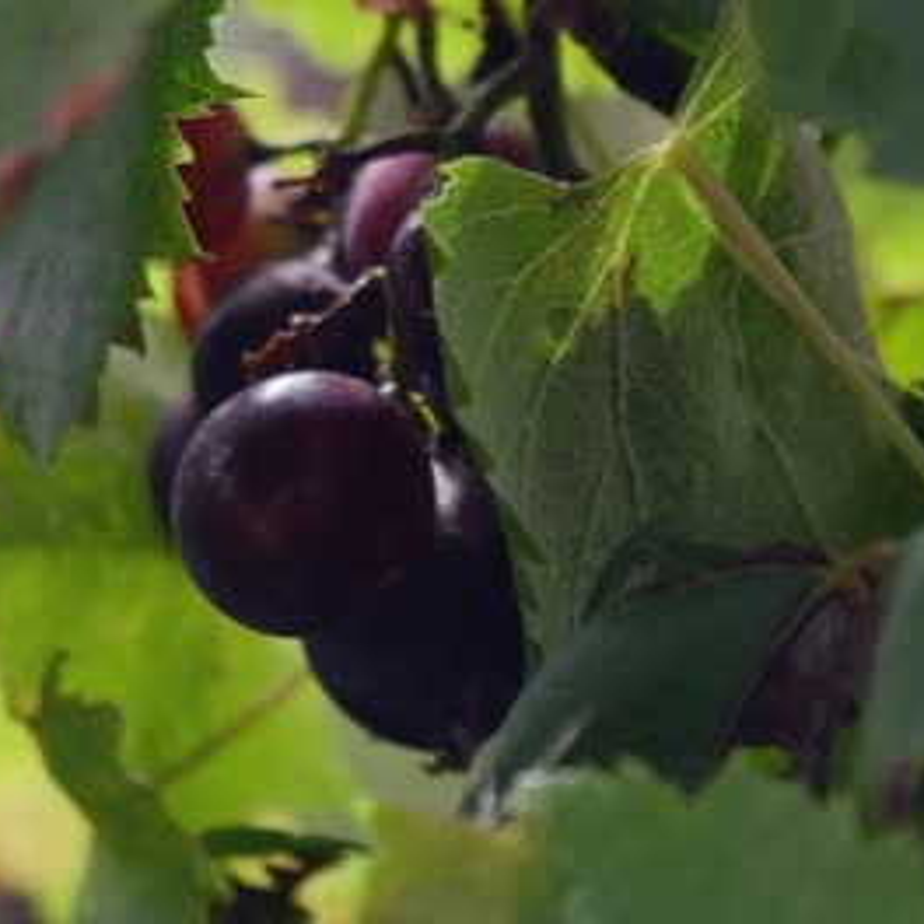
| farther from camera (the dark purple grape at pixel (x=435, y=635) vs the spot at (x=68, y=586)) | The spot at (x=68, y=586) |
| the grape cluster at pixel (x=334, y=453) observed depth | 26.7 centimeters |
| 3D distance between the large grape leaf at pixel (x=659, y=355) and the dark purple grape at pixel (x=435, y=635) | 2.4 centimeters |
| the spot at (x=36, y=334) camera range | 24.7 centimeters |
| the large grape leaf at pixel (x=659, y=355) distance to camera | 25.3 centimeters |
